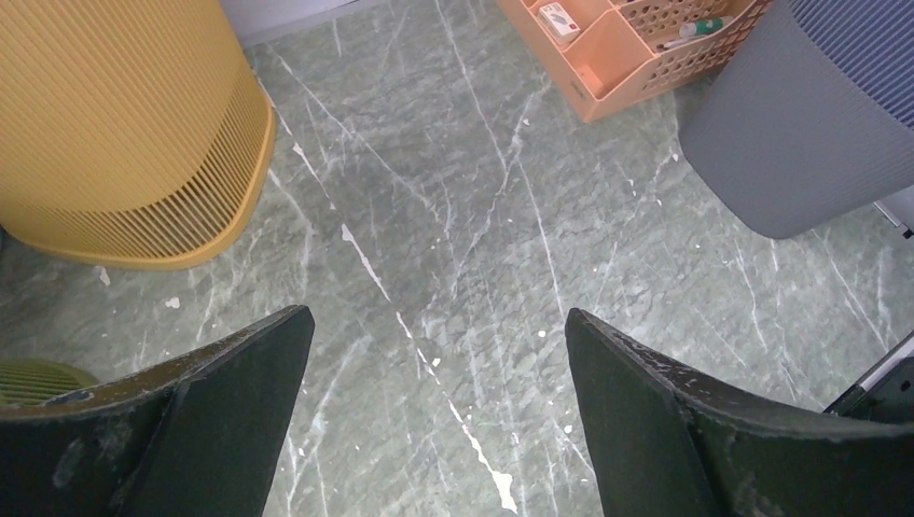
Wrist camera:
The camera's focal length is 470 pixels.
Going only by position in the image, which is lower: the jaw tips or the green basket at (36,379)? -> The green basket at (36,379)
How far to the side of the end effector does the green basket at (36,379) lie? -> Left by 0.321 m
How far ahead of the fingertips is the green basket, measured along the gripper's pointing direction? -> 0.071 m
